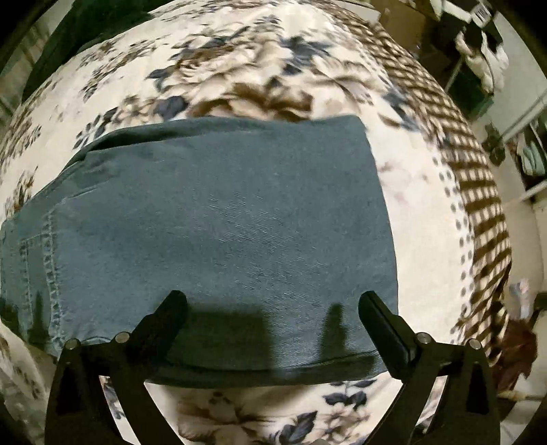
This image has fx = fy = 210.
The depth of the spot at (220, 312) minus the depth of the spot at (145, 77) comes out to -101 mm.
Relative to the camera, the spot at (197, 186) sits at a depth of 150 mm.
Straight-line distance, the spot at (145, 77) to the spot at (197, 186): 282 mm.
